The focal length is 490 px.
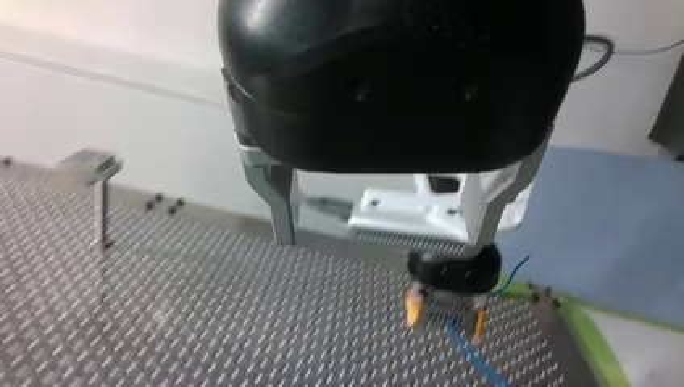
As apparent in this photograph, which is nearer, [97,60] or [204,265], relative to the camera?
[204,265]

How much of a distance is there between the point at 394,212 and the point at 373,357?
0.24 meters

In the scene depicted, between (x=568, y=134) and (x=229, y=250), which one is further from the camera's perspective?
(x=568, y=134)

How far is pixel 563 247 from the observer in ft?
2.70

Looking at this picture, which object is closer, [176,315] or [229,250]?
[176,315]

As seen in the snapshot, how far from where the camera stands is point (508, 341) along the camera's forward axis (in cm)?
55.7

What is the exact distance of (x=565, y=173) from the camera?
1015 mm

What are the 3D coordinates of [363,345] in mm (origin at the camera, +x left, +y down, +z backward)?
(-16, 137, -490)

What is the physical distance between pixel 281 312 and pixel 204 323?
8.0 centimetres

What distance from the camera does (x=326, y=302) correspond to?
54.5cm

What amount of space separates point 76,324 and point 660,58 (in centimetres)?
133.1

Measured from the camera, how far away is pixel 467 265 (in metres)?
0.37

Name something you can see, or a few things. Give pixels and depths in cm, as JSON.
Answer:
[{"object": "clip-topped post", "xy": [100, 197], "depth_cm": 51.6}]

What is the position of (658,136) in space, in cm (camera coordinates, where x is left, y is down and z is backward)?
(-77.7, -18.1, -122.7)

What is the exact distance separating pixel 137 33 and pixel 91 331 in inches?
32.78

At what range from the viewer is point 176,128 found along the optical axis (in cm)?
110.9

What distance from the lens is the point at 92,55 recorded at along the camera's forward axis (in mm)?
1075

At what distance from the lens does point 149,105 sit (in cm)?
109.5
